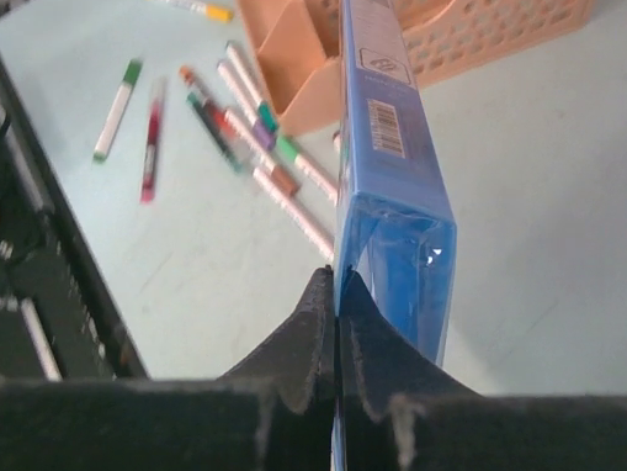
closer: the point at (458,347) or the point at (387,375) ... The point at (387,375)
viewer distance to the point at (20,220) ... 22.4 inches
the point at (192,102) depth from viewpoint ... 22.4 inches
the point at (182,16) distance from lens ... 24.3 inches
